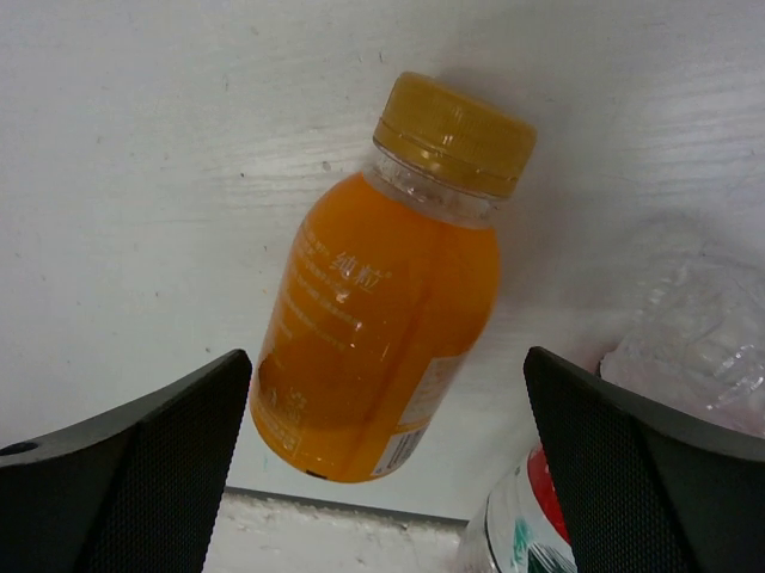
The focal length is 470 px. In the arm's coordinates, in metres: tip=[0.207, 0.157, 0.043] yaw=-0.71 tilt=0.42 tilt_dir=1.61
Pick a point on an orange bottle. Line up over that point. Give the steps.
Orange bottle: at (391, 277)
Spot straight below the gripper: (387, 350)
Gap right in the image ≈ 0.006 m
Gap up in the image ≈ 0.037 m
Image right, in the arm's axes = (cos(yaw), sin(yaw)) = (cos(-0.71), sin(-0.71)) = (0.758, -0.652)
Image up, in the arm's axes = (-sin(yaw), cos(yaw)) = (0.652, 0.758)
Move = gap right * image right + gap up * image up = 0.006 * (0.758, -0.652) + 0.037 * (0.652, 0.758) = (0.029, 0.024) m
Goal = tip + move = (0.207, 0.157) + (0.029, 0.024) = (0.236, 0.181) m
Distance to move = sqrt(0.029^2 + 0.024^2) = 0.038 m
Lined up before moving (within 0.02 m)? 0.038 >= 0.02, so no
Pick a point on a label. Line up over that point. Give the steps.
Label: at (436, 379)
Spot straight below the gripper: (387, 350)
Gap right in the image ≈ 0.019 m
Gap up in the image ≈ 0.004 m
Image right, in the arm's axes = (cos(yaw), sin(yaw)) = (cos(-0.71), sin(-0.71)) = (0.758, -0.652)
Image up, in the arm's axes = (-sin(yaw), cos(yaw)) = (0.652, 0.758)
Move = gap right * image right + gap up * image up = 0.019 * (0.758, -0.652) + 0.004 * (0.652, 0.758) = (0.017, -0.009) m
Goal = tip + move = (0.207, 0.157) + (0.017, -0.009) = (0.224, 0.148) m
Distance to move = sqrt(0.017^2 + (-0.009)^2) = 0.019 m
Lined up before moving (within 0.02 m)? 0.019 < 0.02, so yes
